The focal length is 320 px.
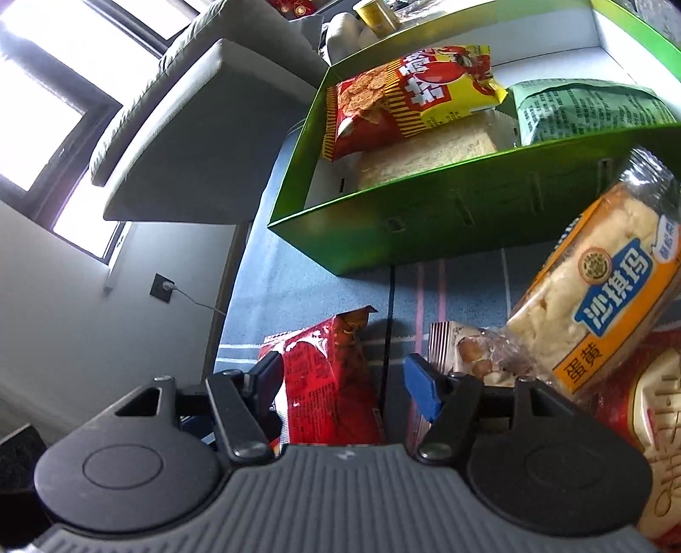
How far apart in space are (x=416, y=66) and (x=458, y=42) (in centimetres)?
8.9

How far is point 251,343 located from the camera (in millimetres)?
247

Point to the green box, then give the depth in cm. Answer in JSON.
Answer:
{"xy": [425, 229], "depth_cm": 15.2}

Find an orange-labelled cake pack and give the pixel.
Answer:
(596, 306)

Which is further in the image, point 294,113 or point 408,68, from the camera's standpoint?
point 294,113

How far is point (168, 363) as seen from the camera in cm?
90.8

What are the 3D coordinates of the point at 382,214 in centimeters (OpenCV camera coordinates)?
(1.8, -3.2, 14.7)

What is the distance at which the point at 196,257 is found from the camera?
3.628 ft

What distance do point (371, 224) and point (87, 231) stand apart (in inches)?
44.62

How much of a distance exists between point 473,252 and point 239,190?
0.646 metres

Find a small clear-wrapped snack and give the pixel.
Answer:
[472, 353]

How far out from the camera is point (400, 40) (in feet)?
0.700

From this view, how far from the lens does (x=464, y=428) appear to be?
6.1 cm

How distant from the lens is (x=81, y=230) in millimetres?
800

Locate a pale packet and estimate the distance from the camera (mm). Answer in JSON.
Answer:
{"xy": [430, 152], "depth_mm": 181}

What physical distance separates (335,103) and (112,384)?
3.134 feet

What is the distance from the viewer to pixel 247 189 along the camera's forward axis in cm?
69.4

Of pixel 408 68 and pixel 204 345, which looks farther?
pixel 204 345

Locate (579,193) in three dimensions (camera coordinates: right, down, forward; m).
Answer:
(0.098, -0.037, 0.101)

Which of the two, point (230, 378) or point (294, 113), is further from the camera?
point (294, 113)

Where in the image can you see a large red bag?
[655,408]

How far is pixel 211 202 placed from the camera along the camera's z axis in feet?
2.302

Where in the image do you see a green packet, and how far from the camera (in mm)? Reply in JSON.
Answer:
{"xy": [588, 112], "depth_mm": 98}
